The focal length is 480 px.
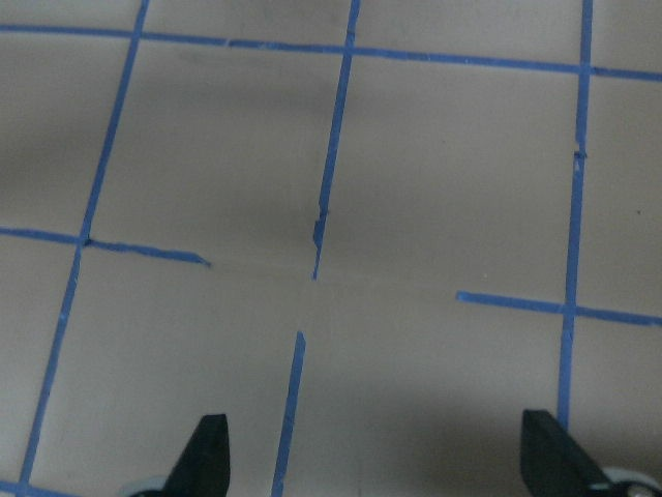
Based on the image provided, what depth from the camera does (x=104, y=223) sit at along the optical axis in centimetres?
46.6

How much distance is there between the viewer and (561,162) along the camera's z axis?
448 mm

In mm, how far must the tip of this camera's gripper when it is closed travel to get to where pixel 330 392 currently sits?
281

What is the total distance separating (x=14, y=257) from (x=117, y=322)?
4.89 inches

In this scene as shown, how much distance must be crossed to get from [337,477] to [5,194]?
42.2 centimetres

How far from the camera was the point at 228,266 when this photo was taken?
17.83 inches

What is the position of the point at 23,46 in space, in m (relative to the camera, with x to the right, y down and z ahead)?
(-0.326, -0.214, 0.500)

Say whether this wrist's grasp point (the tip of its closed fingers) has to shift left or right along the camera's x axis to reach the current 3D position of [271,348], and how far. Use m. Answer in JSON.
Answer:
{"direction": "left", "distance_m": 0.070}

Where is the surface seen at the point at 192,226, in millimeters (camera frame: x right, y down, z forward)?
(-135, -23, 460)

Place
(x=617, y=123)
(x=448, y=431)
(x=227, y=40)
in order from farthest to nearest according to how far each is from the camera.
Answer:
(x=227, y=40)
(x=617, y=123)
(x=448, y=431)

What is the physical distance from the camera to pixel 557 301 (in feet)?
1.414

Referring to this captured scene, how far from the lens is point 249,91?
475mm

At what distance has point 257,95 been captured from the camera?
47.4 cm

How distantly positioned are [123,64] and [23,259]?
0.218m

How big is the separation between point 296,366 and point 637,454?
305 mm

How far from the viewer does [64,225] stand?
468mm

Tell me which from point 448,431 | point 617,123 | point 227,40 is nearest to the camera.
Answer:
point 448,431

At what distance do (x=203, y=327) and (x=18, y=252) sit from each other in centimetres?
20.1

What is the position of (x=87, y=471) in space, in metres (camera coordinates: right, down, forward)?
(-0.225, 0.201, 0.436)

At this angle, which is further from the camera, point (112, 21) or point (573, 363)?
point (112, 21)

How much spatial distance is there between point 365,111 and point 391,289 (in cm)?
17.4

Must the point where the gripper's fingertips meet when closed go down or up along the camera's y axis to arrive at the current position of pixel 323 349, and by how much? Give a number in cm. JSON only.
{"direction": "down", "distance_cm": 3.3}

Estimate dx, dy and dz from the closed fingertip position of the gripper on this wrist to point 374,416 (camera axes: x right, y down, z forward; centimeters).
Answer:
(2.4, 9.1, 26.7)

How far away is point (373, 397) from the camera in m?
0.429

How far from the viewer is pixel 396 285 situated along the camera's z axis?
17.37 inches

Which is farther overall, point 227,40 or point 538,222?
point 227,40

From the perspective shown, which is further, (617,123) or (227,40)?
(227,40)
